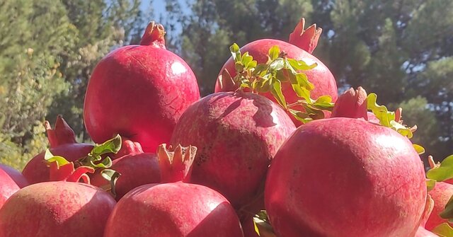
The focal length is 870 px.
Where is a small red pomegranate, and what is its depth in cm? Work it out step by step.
Pixel: (139, 93)
Opposite edges: (93, 139), (175, 54)
Span in pixels = √((175 − 93)² + (139 − 54)²) = 118 px
Physical span ≈ 8.6 cm
Depth = focal length × physical span ÷ span in pixels = 870 × 8.6 ÷ 118 = 63.4 cm
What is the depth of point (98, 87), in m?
0.643
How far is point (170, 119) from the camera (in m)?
0.627
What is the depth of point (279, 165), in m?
0.492
